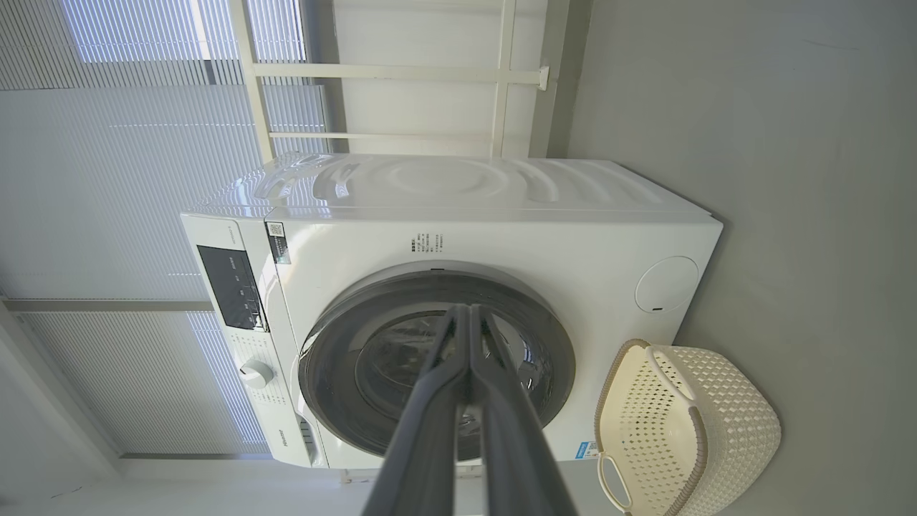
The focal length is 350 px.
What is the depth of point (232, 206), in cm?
48.3
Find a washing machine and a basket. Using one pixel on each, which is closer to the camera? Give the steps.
Washing machine: at (348, 241), depth ≈ 46.5 cm
Basket: at (673, 432), depth ≈ 60.9 cm
Compare the depths: 46.5 < 60.9
Answer: washing machine
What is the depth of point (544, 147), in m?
1.026
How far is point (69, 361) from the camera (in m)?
1.575
